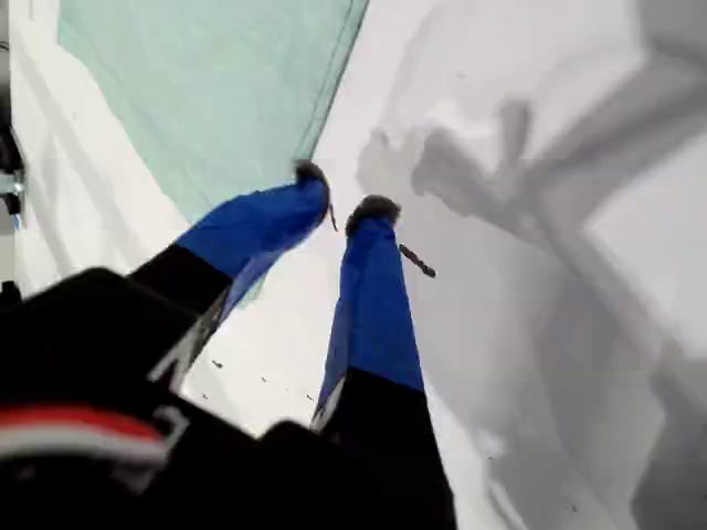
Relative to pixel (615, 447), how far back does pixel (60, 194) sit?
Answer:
0.335 m
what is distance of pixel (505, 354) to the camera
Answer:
0.176 m
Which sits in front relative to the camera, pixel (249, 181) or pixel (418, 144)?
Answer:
pixel (418, 144)
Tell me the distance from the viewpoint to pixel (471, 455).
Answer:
0.199 m
